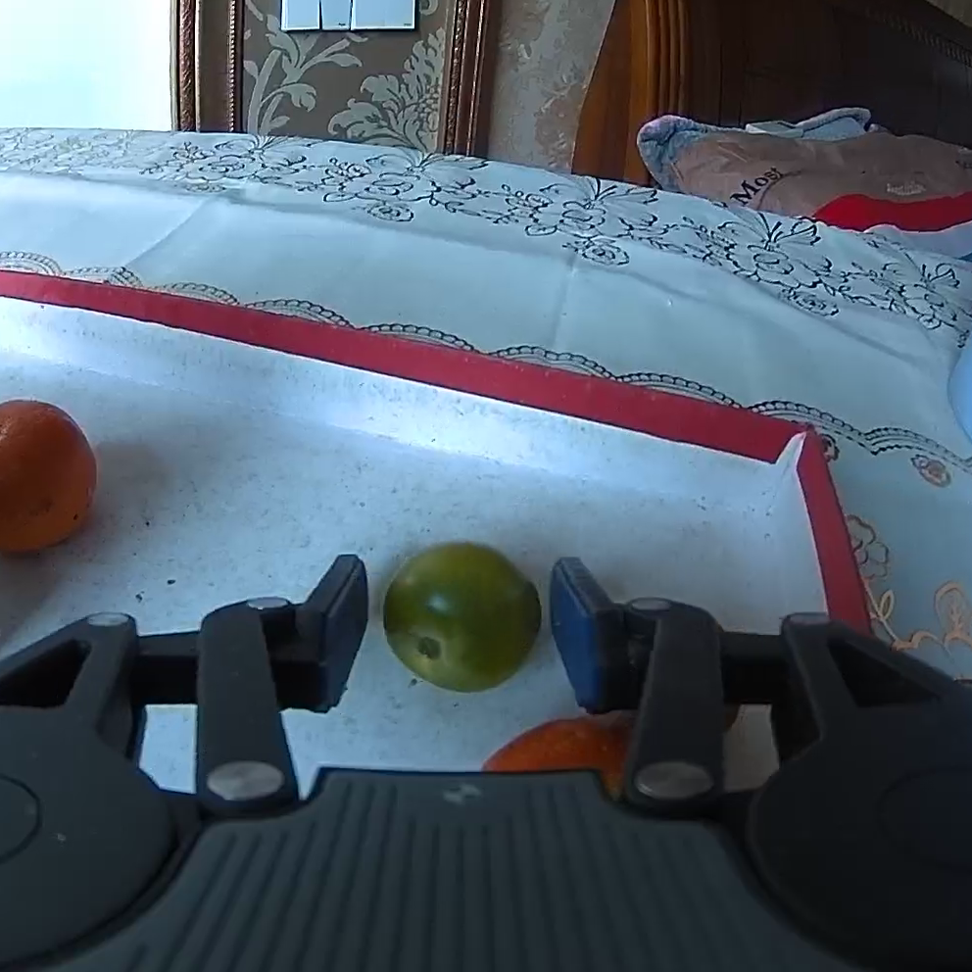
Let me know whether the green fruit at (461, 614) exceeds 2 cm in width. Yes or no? Yes.
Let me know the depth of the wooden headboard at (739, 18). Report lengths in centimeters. About 104.0 cm.
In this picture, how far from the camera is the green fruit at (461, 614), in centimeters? Roughly 14.5 cm.
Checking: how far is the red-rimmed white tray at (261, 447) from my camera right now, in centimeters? The depth is 22.0 cm.
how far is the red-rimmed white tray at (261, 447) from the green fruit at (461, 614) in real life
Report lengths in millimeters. I'd say 101 mm.
